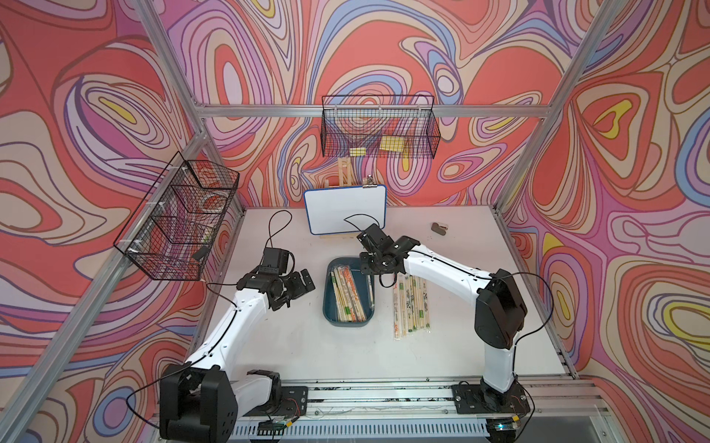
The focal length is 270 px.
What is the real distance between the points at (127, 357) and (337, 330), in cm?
54.4
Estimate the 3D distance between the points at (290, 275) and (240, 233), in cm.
49.8
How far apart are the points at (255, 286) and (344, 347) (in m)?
0.411
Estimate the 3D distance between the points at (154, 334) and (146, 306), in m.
0.093
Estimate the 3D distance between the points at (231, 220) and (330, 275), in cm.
56.7
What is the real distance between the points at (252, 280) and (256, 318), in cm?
8.8
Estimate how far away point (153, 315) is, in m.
0.749
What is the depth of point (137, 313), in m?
0.694
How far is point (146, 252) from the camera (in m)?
0.677
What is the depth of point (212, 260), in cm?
105.1
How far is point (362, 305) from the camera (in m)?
0.915
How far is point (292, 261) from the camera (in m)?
0.706
